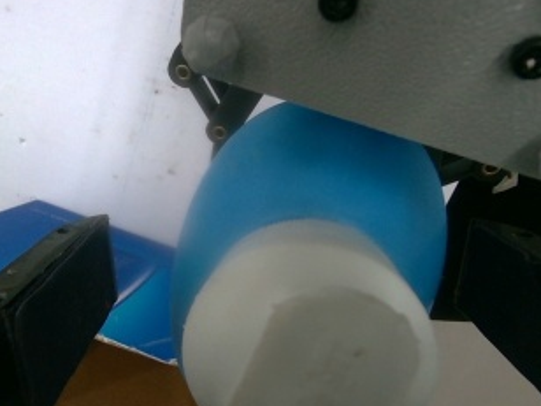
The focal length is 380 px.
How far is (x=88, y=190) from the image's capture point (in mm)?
380

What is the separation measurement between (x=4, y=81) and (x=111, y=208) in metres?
0.16

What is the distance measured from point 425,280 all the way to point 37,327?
0.246 feet

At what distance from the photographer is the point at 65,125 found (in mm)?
364

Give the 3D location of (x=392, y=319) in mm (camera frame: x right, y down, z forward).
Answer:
(11, 11, 36)

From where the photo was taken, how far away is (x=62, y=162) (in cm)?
37.3

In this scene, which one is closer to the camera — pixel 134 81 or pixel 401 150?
pixel 401 150

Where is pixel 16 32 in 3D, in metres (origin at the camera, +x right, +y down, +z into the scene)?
(-0.240, -0.161, 0.343)

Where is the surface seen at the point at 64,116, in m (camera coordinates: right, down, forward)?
(-0.203, -0.085, 0.362)

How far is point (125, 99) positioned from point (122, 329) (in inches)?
8.56

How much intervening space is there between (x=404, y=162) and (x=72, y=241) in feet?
0.27

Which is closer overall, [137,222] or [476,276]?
[476,276]

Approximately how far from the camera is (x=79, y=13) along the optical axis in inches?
13.32

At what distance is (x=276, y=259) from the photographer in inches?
1.54

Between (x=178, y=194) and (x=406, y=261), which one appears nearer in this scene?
(x=406, y=261)

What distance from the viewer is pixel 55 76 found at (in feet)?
1.16

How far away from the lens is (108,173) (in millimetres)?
375

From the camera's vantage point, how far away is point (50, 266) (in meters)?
0.08

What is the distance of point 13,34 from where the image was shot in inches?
13.55

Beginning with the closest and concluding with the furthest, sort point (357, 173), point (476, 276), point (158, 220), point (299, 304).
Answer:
1. point (299, 304)
2. point (357, 173)
3. point (476, 276)
4. point (158, 220)

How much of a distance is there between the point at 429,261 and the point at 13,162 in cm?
42.9

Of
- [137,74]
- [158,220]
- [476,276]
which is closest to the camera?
[476,276]

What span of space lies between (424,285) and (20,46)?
42.0 cm
